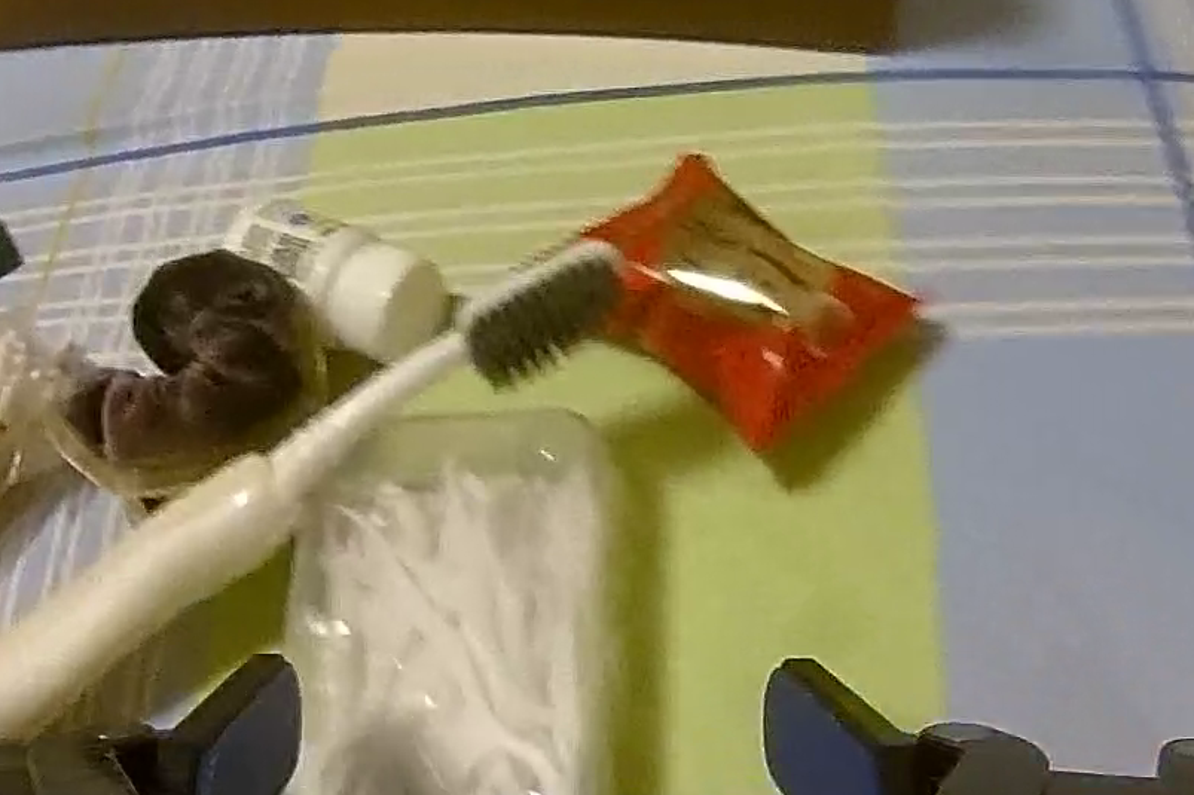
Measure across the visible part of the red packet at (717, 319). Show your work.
Real span ≈ 3.3 cm
Edge pixels: (676, 372), (784, 235)
Span in the image = √((784 - 676)² + (372 - 235)²) = 174 px
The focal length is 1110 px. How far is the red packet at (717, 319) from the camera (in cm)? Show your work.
Depth = focal length · real span / span in the image = 1110 · 3.3 / 174 = 21.1 cm
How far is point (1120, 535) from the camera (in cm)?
19.0
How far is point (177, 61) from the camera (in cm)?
29.6
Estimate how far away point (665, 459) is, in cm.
21.3
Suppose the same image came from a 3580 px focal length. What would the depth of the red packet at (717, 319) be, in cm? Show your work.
Depth = focal length · real span / span in the image = 3580 · 3.3 / 174 = 67.9 cm
